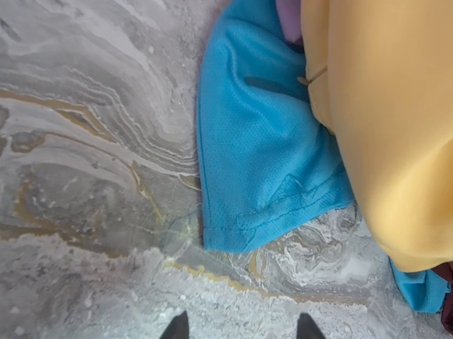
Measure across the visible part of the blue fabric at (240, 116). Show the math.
Actual span ≈ 10.0 cm
Edge pixels: (210, 35), (285, 233)
Span in the image = √((285 - 210)² + (233 - 35)²) = 212 px
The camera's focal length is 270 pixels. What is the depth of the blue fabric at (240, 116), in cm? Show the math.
Depth = focal length × actual span / span in the image = 270 × 10.0 / 212 = 12.7 cm
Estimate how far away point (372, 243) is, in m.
0.206
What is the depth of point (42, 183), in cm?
9.4
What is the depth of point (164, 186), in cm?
11.9
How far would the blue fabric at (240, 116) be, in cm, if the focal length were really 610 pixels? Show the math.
Depth = focal length × actual span / span in the image = 610 × 10.0 / 212 = 28.8 cm
